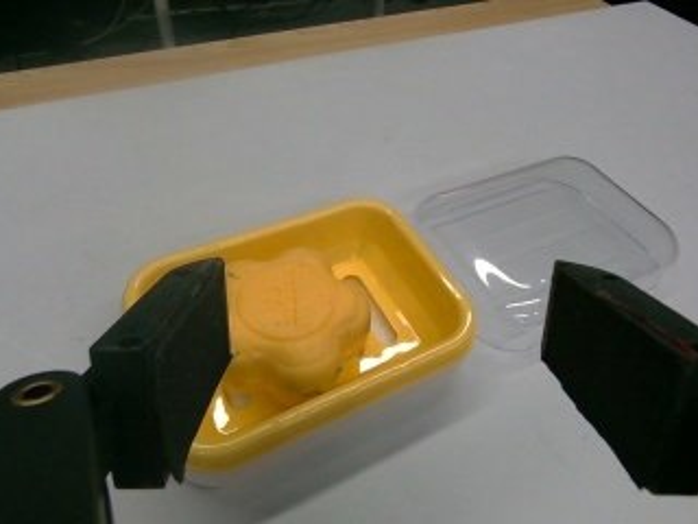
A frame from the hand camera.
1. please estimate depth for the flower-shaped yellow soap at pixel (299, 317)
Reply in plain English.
The distance from the camera to the flower-shaped yellow soap at pixel (299, 317) is 173 millimetres.
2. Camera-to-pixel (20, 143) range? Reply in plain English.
Pixel (20, 143) is at a depth of 290 millimetres.
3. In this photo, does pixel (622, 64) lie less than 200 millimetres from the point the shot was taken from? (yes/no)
no
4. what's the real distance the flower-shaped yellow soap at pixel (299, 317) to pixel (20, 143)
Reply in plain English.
distance from the flower-shaped yellow soap at pixel (299, 317) to pixel (20, 143) is roughly 240 millimetres
